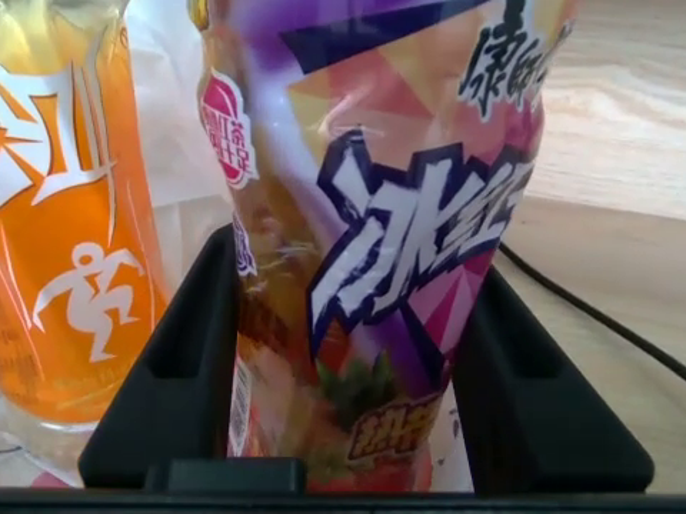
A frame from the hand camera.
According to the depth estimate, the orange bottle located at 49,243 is 11.3 cm from the camera.
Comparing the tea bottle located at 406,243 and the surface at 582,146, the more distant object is the surface at 582,146.
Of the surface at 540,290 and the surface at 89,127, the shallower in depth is the surface at 89,127.
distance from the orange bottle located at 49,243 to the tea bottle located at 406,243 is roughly 9.6 cm
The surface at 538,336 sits 9.0 cm from the camera.
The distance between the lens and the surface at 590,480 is 6.8 cm.
